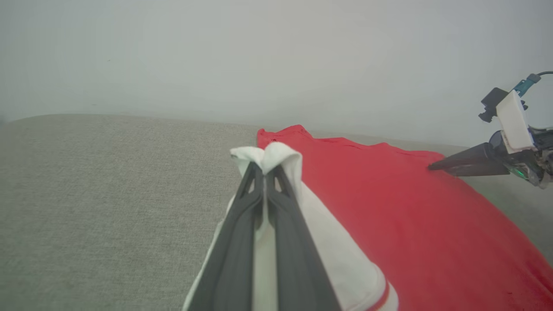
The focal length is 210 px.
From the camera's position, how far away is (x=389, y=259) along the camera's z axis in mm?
199

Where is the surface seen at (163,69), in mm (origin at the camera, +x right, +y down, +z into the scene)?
(-247, -177, 464)

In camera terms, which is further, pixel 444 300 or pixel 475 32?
pixel 475 32

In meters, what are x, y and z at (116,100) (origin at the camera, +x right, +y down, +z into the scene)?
(-0.377, -0.115, 0.495)

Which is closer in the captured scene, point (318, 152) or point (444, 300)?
point (444, 300)

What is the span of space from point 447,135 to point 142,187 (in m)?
0.81

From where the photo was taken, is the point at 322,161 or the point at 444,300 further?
the point at 322,161

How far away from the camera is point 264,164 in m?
0.09

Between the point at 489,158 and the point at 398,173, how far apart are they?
11.2 cm

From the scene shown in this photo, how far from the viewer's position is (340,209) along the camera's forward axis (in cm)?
24.0

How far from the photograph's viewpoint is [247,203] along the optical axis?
0.07 m

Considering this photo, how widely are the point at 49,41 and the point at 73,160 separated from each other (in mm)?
364

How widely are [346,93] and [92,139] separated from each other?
519 millimetres

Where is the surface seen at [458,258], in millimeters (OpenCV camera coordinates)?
(191, 114, 210)

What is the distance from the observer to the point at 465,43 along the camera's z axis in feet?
1.60

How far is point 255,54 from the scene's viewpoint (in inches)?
18.26

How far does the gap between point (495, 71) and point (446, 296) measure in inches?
26.17

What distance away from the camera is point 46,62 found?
0.43 metres

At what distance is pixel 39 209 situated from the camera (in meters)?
0.19

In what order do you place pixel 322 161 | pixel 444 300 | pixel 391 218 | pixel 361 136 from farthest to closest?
pixel 361 136 → pixel 322 161 → pixel 391 218 → pixel 444 300

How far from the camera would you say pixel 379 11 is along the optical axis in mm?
435

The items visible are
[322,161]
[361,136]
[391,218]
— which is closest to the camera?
[391,218]

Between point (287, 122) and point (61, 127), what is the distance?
1.459 ft
